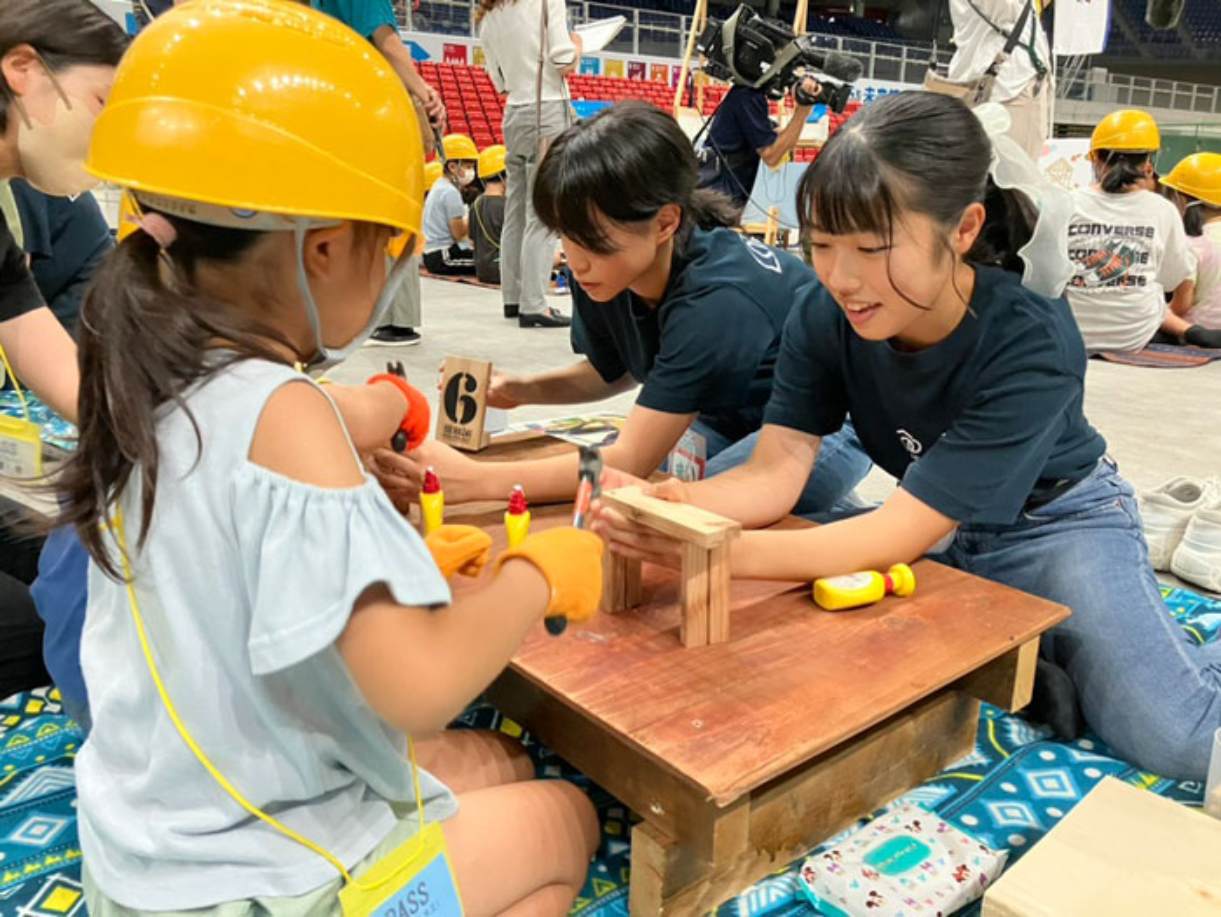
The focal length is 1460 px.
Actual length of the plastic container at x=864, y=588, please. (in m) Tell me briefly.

Estimated 0.11 metres.

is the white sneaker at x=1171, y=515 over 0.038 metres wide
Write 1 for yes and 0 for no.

1

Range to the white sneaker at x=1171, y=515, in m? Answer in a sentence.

The white sneaker at x=1171, y=515 sits about 2.24 metres away.

